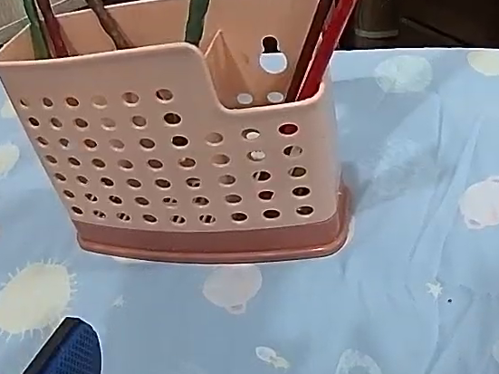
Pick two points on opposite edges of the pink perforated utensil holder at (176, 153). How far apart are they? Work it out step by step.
True span ≈ 16.1 cm
Edge pixels: (153, 0), (186, 261)
Apparent span = √((186 - 153)² + (261 - 0)²) = 263 px
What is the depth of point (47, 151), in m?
0.311
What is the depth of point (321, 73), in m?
0.281
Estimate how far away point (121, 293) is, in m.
0.328
